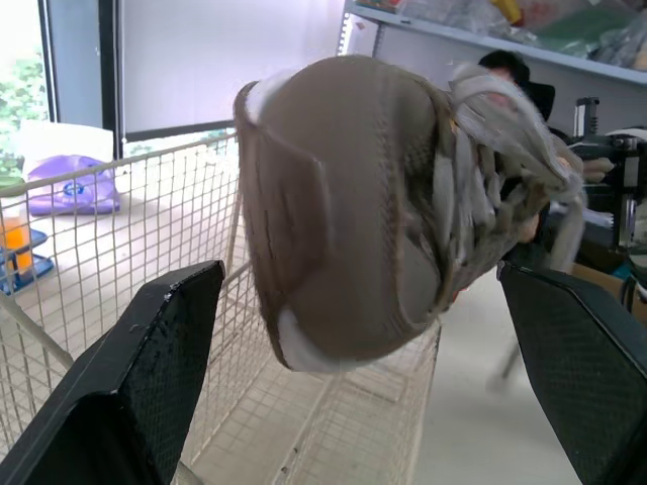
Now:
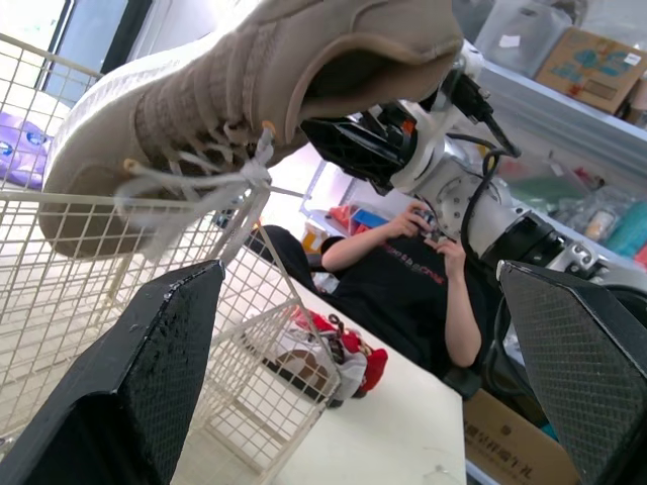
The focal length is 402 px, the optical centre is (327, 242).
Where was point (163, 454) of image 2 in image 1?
on the gripper
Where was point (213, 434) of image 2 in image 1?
[344, 382]
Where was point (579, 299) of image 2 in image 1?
on the gripper
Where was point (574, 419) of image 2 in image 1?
on the gripper
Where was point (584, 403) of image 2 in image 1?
on the gripper
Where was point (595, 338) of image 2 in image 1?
on the gripper
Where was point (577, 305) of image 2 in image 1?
on the gripper
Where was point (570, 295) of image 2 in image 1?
on the gripper
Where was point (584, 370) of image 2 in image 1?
on the gripper
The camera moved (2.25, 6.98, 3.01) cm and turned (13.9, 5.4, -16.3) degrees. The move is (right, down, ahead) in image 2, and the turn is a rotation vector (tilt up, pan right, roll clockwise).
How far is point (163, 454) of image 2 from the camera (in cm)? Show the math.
In image 1: it moves with the camera, so can't triangulate
Estimated depth ≈ 6.7 cm
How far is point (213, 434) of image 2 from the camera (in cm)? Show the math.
In image 1: (344, 382)
Lens distortion: small
Corrected for the turn = (344, 382) rotated by (-13.9, -5.4, 16.3) degrees = (246, 497)
Disparity in y = 497 − 434 = 63 px
Pixels from centre = 497 − 242 = 255 px
Depth = (focal length × move down − pixels from centre × move ahead) ÷ disparity = (402 × 6.98 − 255 × 3.01) ÷ 63 = (2805.96 − 767.55) ÷ 63 = 2038.41 ÷ 63 = 32.4 cm
